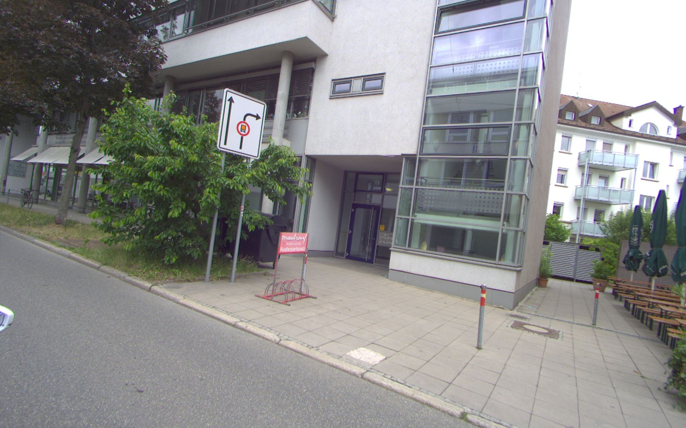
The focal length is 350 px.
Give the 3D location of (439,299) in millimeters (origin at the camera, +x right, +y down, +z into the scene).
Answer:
(2335, 1814, 8703)

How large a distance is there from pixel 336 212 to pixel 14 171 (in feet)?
109

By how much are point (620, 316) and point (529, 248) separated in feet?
9.57

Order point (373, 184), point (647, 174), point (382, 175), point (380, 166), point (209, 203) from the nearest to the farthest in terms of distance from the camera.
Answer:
point (209, 203)
point (380, 166)
point (382, 175)
point (373, 184)
point (647, 174)

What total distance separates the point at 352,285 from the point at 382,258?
29.5ft

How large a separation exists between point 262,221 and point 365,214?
9.09 metres

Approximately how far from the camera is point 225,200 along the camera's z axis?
26.0ft

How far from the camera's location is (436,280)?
9781mm

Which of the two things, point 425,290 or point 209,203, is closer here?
point 209,203

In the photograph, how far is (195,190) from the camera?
7.12 metres

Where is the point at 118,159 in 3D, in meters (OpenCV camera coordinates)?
(-4.72, -1.29, 7.36)

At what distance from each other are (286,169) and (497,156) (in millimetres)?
5453

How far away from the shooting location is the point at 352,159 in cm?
1229

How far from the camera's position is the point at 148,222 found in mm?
7500

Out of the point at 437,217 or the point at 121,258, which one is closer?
the point at 121,258

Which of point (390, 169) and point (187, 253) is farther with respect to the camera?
point (390, 169)

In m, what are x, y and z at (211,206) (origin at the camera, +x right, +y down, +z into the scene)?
(-2.48, -0.31, 6.57)

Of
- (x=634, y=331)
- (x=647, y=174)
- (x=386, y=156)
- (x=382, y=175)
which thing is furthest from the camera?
(x=647, y=174)

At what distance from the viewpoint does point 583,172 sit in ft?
110

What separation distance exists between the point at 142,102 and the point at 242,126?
2251mm

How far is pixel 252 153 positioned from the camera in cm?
723

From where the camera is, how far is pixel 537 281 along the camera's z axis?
49.3 ft

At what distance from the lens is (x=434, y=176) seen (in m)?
11.8
